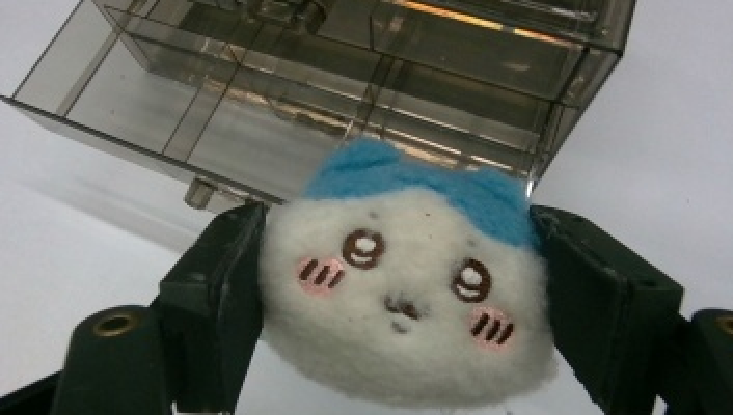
The spot at (509, 32) and the open drawer seen at (175, 104) differ in depth, and the closer of them is the spot at (509, 32).
Depth comparison of the spot at (432, 191) and the spot at (711, 229): the farther is the spot at (711, 229).
From the lens, the spot at (169, 48) is about 10.4 inches away.
In this image, the depth of the spot at (185, 65) is roughly 10.6 inches.
